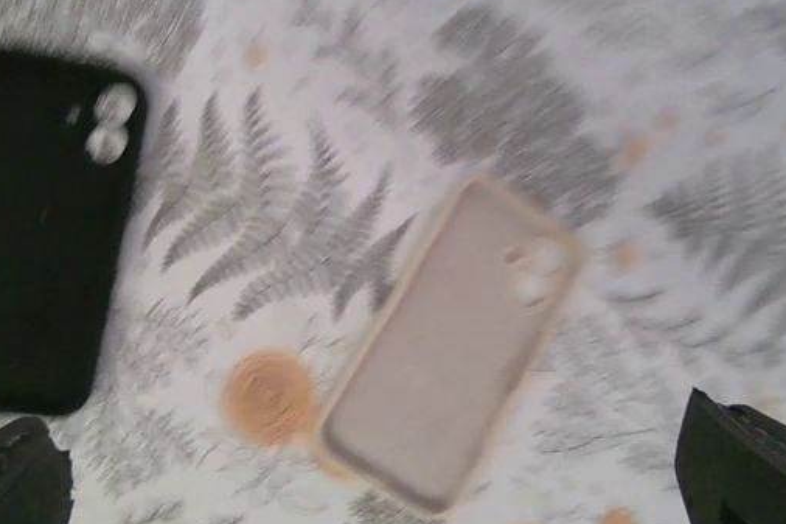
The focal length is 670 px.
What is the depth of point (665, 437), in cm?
33.8
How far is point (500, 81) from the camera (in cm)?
34.6
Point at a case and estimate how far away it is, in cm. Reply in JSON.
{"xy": [468, 319], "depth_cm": 32.3}
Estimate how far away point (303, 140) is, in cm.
31.8
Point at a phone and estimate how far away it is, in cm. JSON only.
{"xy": [28, 207], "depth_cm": 28.5}
